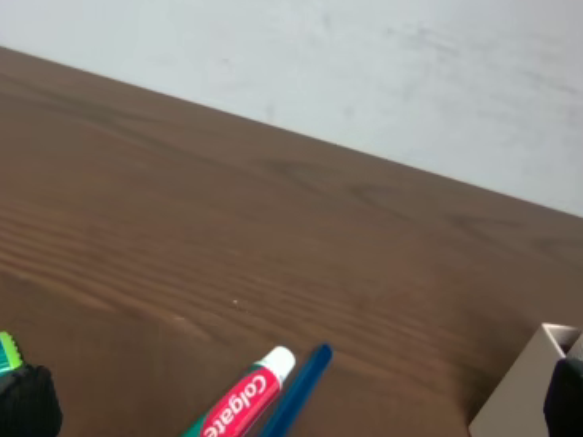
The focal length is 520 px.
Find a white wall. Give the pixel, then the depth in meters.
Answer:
[415, 15], 0.537 meters

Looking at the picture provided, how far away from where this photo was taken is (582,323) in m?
0.447

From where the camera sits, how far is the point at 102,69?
611mm

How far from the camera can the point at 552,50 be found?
54.0 cm

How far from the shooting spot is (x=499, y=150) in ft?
1.985

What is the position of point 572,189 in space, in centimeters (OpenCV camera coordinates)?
(33.9, -3.5, 62.0)

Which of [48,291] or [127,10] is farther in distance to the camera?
[127,10]

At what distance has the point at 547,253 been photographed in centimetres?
53.6

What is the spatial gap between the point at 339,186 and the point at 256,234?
139mm

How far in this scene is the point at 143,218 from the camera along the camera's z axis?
40.9cm

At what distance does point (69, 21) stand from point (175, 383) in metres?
0.474

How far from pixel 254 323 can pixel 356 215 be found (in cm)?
19.1

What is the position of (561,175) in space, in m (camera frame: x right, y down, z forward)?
(0.321, -0.051, 0.612)

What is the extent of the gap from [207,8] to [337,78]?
163mm

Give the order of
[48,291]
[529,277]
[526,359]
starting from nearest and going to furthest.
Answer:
[526,359] → [48,291] → [529,277]

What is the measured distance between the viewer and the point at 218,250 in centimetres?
40.1

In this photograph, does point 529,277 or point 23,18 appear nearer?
point 529,277

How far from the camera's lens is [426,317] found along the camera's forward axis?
15.76 inches
